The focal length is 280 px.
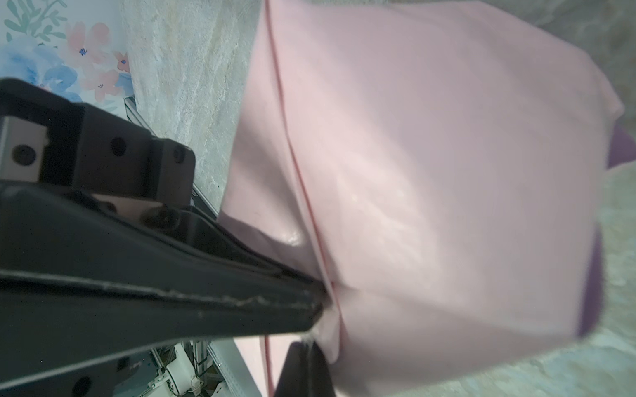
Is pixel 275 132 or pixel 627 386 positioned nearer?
pixel 275 132

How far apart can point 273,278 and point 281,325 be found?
0.010 metres

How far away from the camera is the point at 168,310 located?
2.49 inches

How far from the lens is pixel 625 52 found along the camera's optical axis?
0.116 meters

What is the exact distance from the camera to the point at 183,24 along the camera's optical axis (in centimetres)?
33.1

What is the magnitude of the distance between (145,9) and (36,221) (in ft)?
1.512

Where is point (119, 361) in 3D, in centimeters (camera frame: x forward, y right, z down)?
(11.4, -8.5, 6.5)

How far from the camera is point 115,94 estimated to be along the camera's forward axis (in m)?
0.588

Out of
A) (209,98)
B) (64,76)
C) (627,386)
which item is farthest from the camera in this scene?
(64,76)

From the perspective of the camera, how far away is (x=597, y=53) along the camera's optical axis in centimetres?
12.0

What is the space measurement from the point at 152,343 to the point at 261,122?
2.18 inches

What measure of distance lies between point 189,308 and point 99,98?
0.706 m

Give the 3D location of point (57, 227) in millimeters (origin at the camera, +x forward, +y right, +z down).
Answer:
(62, -61, 6)

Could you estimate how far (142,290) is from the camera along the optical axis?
6.3cm

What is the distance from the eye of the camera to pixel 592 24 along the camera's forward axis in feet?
0.389

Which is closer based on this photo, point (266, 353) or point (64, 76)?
point (266, 353)

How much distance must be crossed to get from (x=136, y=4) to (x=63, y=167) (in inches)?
17.88

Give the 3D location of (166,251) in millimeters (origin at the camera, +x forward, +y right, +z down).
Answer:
(65, -36, 12)

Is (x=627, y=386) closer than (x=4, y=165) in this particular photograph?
No

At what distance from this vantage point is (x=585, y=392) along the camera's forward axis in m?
0.165

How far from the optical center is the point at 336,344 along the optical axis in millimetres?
78

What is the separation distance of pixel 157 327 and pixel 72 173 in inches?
2.48

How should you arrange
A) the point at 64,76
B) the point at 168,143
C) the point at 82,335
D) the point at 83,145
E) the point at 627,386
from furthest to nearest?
the point at 64,76
the point at 627,386
the point at 168,143
the point at 83,145
the point at 82,335
